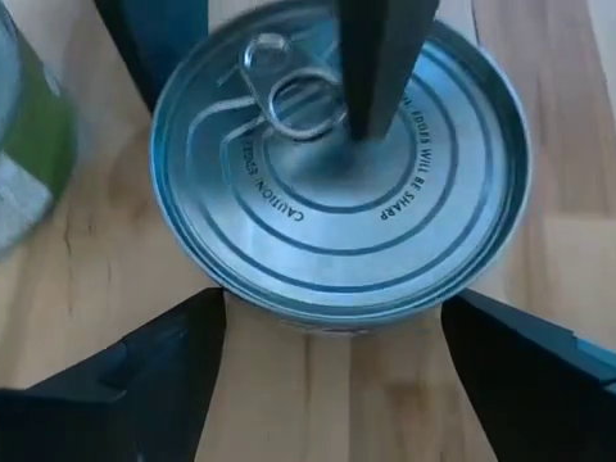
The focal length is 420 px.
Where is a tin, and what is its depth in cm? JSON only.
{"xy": [344, 230], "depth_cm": 9.0}
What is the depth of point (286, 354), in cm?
11.1
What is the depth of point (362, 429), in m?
0.105
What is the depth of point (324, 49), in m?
0.104
